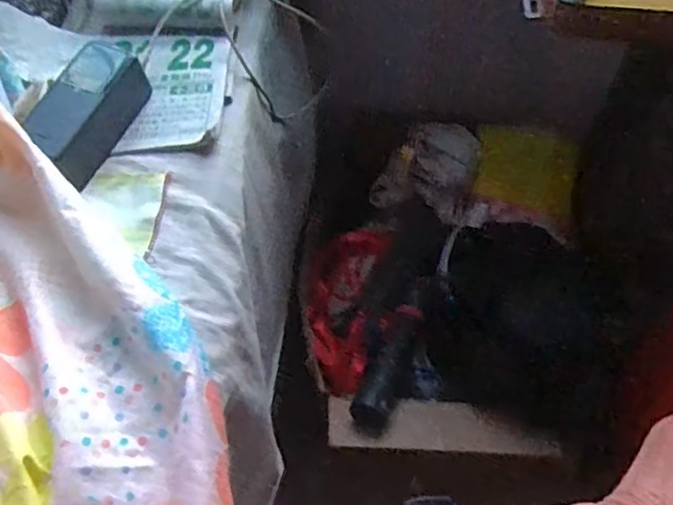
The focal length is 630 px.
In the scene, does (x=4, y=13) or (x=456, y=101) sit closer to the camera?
(x=4, y=13)

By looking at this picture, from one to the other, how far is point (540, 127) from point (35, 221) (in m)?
0.612

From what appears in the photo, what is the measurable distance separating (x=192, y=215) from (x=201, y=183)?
0.036 m

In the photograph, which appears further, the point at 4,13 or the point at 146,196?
the point at 4,13

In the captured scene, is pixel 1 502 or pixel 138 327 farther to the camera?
pixel 138 327

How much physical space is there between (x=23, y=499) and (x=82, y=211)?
0.205 meters

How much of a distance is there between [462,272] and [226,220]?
1.349ft

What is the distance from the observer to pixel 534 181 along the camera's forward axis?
32.40 inches

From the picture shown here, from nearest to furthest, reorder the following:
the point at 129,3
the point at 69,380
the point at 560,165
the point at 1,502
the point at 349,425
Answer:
the point at 1,502
the point at 69,380
the point at 129,3
the point at 349,425
the point at 560,165

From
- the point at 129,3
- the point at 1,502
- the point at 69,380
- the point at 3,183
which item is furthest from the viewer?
the point at 129,3

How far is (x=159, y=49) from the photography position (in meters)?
0.601

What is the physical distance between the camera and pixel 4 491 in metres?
0.374

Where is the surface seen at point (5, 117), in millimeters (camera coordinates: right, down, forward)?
(-254, -104, 485)

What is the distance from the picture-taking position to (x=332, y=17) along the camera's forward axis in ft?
2.682

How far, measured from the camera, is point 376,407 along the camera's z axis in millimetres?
735

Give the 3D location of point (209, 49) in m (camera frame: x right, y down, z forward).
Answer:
(-0.124, -0.198, 0.614)

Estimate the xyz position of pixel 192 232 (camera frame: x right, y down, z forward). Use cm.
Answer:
(-11.7, -1.6, 51.0)

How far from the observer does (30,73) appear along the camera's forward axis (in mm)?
614

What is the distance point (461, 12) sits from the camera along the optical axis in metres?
0.817

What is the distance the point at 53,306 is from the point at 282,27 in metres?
0.469

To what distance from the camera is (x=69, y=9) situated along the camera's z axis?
2.174 ft

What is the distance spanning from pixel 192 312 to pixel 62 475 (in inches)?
5.59

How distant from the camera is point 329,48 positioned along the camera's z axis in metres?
0.826
